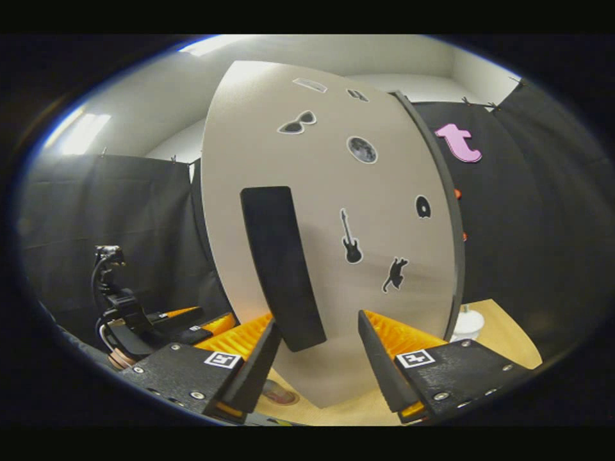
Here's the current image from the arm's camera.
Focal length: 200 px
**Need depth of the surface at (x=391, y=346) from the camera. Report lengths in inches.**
Estimated at 3.2 inches.

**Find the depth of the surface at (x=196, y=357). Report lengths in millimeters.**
It's 60 millimeters away.

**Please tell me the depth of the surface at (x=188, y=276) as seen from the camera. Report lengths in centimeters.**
The camera is 65.6 centimeters from the surface at (x=188, y=276).

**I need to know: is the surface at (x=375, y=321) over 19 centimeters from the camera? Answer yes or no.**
No.

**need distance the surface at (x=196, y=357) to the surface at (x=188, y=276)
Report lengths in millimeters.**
Looks like 752 millimeters.

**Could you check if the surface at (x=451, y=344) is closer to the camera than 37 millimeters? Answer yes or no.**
No.

